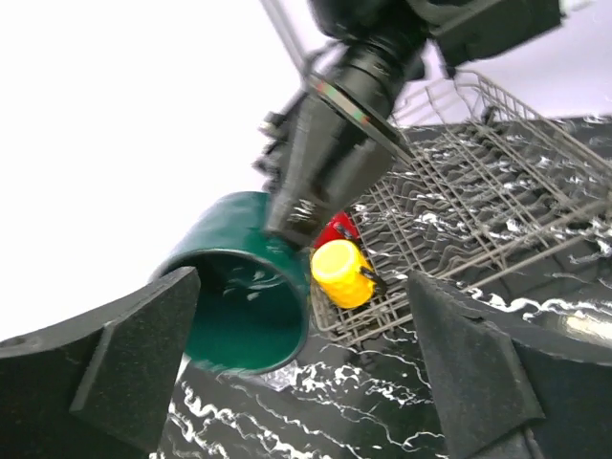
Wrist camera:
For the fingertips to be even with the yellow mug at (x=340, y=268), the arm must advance 25cm.
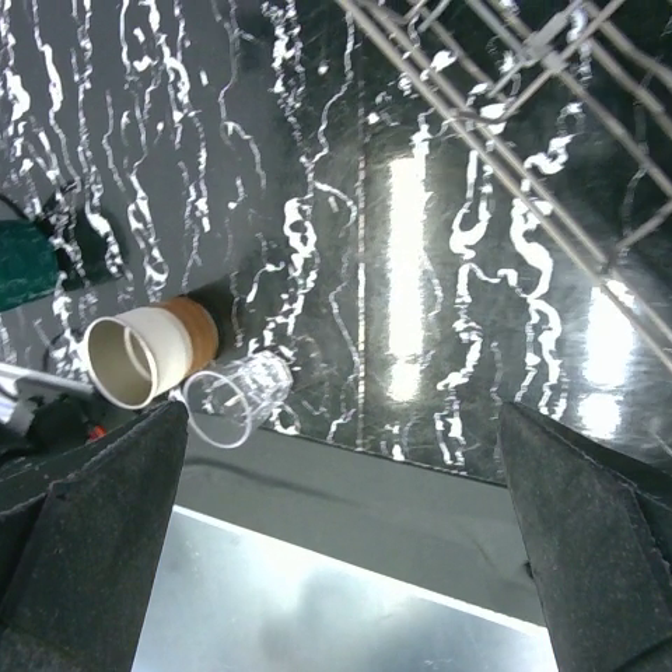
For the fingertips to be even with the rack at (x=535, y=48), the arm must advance 24cm.
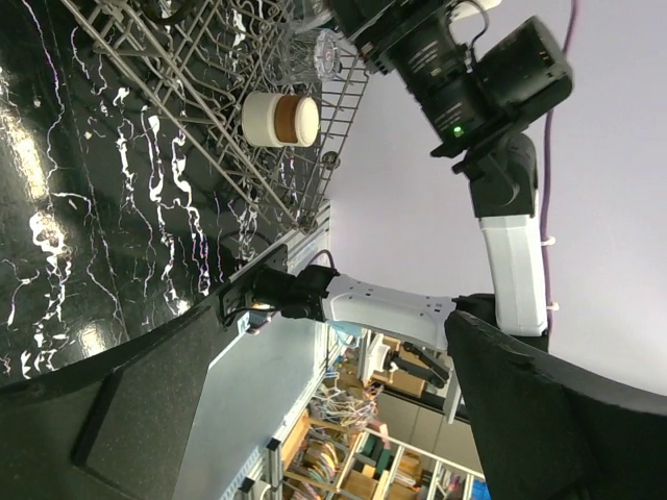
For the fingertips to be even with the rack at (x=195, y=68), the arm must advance 39cm.
